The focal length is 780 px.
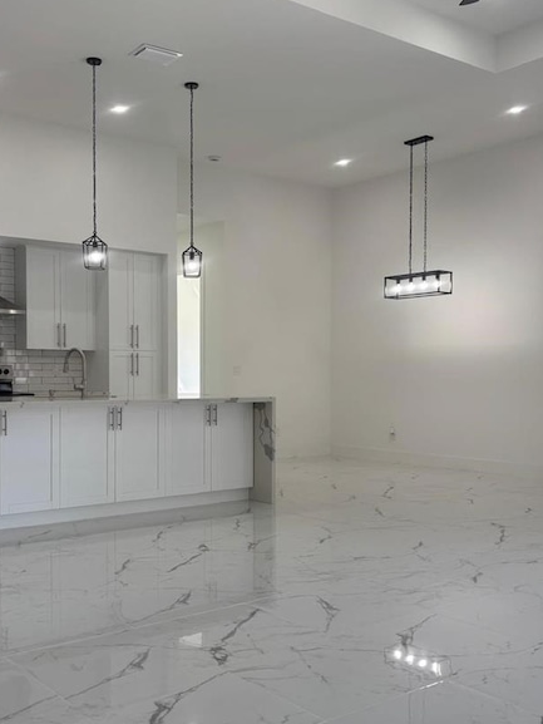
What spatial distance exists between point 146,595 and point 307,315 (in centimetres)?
659

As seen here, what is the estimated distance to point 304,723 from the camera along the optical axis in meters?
2.34

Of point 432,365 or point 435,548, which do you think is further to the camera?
point 432,365

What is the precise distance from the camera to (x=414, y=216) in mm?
9163

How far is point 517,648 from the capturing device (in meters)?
3.03

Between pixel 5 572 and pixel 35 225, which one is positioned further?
pixel 35 225

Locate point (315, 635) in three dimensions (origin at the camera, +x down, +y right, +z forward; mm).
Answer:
(1103, 176, 3140)

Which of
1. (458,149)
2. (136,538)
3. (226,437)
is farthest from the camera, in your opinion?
(458,149)

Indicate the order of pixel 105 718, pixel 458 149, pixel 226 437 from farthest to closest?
pixel 458 149
pixel 226 437
pixel 105 718

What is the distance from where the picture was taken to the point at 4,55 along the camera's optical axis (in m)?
5.69

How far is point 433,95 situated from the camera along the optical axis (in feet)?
22.3

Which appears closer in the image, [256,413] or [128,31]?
[128,31]

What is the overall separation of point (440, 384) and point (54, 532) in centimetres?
507

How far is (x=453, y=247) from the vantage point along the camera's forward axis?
8.71 m

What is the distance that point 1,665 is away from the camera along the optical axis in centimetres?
276

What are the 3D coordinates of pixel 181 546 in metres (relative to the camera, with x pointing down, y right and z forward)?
(1.14, -0.56, 4.78)

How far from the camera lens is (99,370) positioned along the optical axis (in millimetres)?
7812

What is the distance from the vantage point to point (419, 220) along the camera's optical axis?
9.11 metres

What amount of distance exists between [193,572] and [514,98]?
16.5 ft

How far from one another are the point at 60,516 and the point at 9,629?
88.0 inches

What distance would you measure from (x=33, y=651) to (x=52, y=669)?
21cm

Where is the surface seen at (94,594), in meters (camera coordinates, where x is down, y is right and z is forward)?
(1.12, -0.85, 3.70)

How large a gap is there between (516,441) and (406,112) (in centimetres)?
340
